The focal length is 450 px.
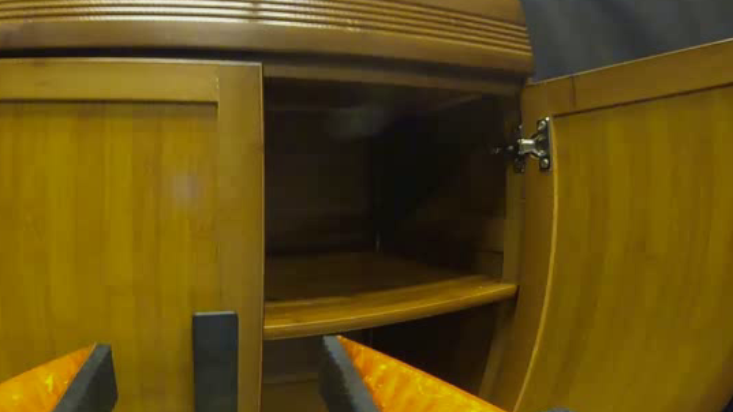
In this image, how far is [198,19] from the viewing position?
0.252 meters

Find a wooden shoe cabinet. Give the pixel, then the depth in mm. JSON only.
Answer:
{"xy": [220, 7], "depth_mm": 259}

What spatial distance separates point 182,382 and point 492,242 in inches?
12.93

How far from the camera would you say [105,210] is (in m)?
0.242

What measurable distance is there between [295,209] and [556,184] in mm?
381

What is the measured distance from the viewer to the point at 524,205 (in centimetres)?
40.4

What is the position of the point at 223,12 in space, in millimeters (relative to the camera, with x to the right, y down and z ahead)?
(-91, -151, 260)

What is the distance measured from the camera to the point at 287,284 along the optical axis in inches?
17.52

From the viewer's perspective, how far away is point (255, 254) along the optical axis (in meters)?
0.294

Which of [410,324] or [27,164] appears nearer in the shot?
[27,164]

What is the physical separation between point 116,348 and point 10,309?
8.2 cm

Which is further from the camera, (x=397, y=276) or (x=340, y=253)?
(x=340, y=253)

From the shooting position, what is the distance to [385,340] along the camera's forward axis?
0.689 metres

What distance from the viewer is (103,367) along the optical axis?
123mm

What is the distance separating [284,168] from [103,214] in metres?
0.379

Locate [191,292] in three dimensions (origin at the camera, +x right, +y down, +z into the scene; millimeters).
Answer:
(-114, 70, 275)

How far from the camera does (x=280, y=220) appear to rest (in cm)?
62.1

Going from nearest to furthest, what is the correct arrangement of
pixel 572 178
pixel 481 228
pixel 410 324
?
pixel 572 178
pixel 481 228
pixel 410 324
